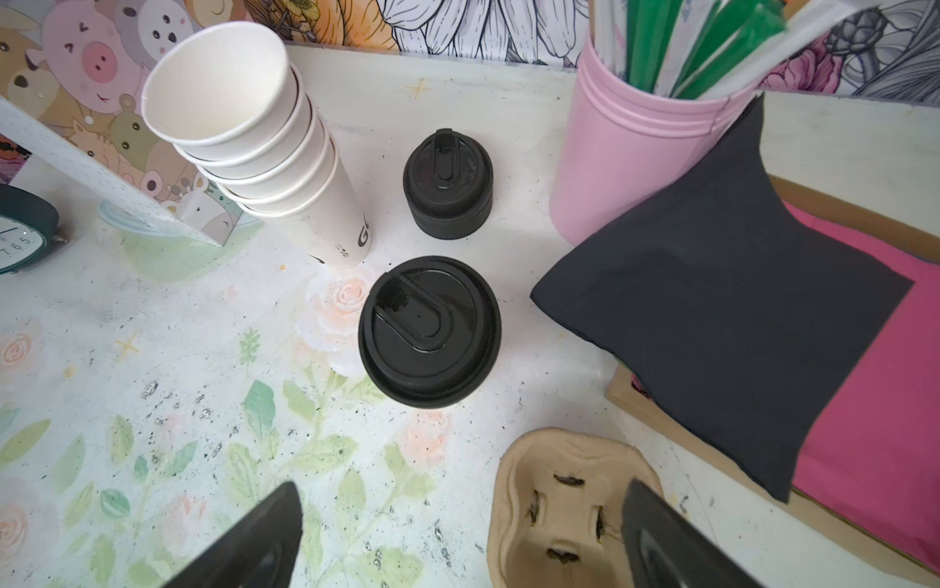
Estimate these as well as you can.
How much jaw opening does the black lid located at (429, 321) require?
In reality, the black lid located at (429, 321) is 8 centimeters wide.

